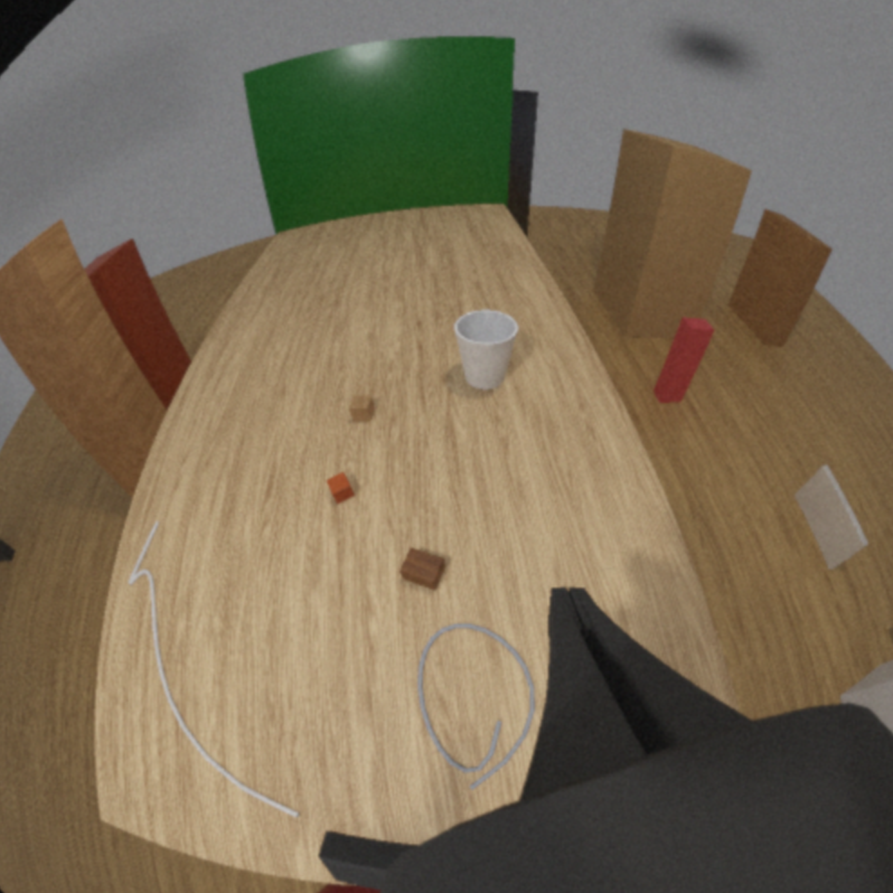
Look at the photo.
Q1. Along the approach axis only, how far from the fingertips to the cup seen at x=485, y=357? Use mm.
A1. 364

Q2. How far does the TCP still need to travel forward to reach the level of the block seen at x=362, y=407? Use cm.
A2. 35.2

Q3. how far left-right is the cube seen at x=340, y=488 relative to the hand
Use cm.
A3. 17.9 to the left

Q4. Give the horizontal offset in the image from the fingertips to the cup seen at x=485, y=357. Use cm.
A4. 2.9 to the left

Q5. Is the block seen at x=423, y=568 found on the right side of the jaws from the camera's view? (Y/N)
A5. N

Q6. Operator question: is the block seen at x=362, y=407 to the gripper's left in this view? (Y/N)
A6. Y

